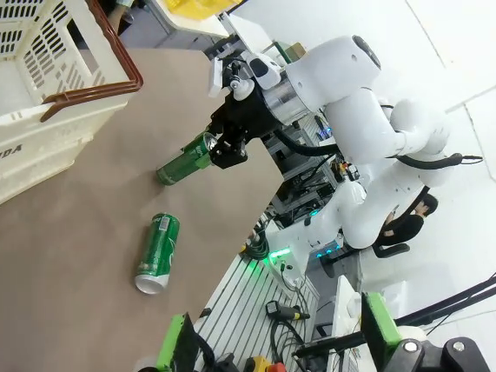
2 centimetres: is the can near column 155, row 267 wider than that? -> Yes.
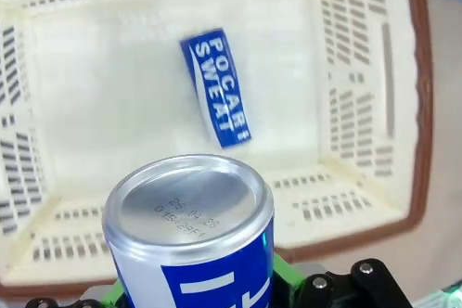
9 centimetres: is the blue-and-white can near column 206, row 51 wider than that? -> No.
